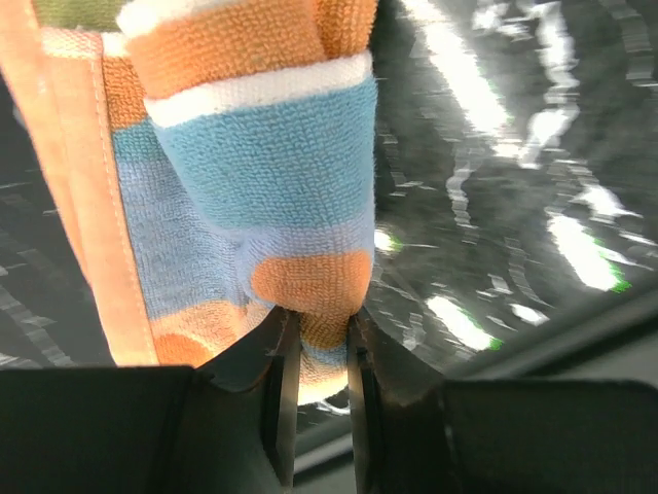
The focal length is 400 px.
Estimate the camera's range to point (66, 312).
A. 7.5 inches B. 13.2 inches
A.
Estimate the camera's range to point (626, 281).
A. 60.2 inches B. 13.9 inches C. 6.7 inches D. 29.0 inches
C.
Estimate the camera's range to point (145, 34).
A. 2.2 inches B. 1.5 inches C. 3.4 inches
C.
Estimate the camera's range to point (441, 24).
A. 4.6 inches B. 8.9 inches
A.
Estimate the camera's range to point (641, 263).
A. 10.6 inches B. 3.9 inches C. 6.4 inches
C.
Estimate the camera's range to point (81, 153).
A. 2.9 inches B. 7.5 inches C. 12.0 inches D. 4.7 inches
D.
